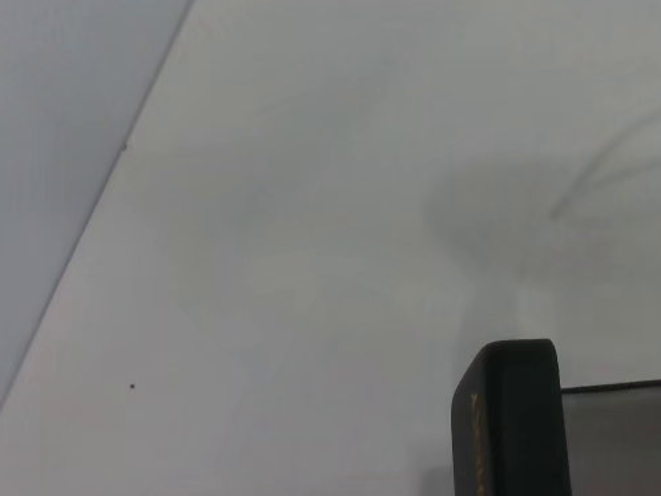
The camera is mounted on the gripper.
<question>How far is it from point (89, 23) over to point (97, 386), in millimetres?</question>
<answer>170 mm</answer>
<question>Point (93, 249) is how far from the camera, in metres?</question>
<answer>0.413 m</answer>
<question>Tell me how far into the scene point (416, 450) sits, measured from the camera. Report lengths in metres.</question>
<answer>0.310 m</answer>
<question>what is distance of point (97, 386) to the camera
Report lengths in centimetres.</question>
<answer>37.4 cm</answer>
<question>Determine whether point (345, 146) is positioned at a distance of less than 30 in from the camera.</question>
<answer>Yes</answer>
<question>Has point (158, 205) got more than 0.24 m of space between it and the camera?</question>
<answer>Yes</answer>
